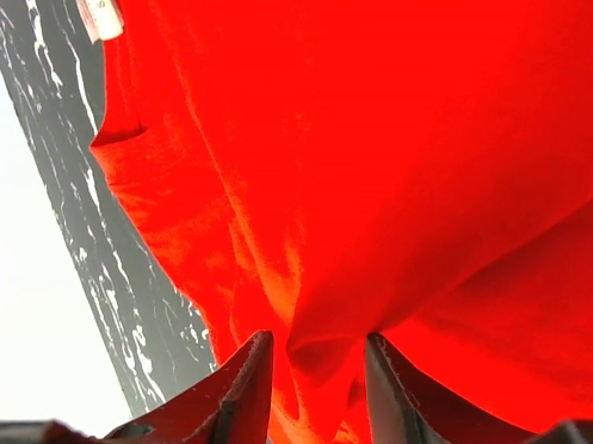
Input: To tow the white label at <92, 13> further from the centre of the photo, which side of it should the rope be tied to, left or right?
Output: left
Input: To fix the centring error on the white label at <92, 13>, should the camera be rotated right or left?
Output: left
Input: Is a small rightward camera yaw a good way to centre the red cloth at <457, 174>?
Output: yes
